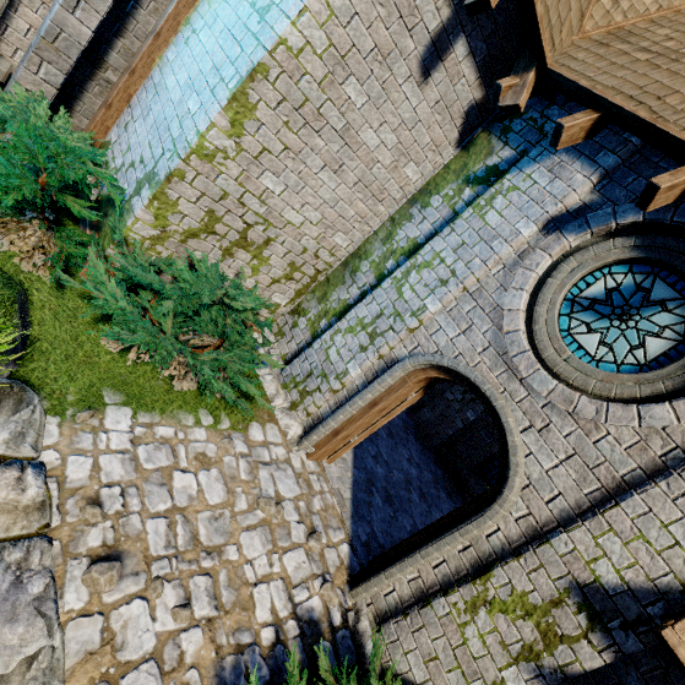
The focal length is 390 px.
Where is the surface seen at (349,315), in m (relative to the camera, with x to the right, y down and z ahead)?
(0.13, -0.42, 6.13)

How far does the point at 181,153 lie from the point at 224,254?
1.51m

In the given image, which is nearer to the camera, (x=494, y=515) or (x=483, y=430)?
(x=494, y=515)

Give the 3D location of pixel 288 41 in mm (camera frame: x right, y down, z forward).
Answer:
(-561, -3187, 4159)

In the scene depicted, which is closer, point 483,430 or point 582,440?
point 582,440

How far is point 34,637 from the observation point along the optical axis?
2909mm

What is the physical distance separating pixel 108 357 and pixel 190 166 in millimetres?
2510

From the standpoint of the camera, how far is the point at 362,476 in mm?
6941

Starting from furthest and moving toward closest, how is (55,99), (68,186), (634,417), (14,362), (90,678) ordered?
(55,99) → (68,186) → (14,362) → (634,417) → (90,678)

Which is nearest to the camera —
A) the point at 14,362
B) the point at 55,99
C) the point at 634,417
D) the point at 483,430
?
the point at 634,417

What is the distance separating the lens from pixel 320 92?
15.3ft

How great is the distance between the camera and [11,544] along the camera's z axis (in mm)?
3152

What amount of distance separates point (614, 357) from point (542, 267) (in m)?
1.30

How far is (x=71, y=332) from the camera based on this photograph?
4716 mm

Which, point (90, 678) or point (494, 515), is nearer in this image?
point (90, 678)

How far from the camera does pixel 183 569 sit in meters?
3.87

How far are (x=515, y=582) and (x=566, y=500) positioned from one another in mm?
976

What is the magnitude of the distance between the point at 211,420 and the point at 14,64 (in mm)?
5804

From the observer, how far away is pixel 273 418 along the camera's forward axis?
6144 millimetres

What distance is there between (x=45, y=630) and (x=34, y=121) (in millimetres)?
5593

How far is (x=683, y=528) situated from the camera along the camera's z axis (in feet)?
10.8

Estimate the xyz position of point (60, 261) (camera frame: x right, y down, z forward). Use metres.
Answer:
(-3.31, -0.95, 4.73)

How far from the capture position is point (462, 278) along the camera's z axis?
517cm
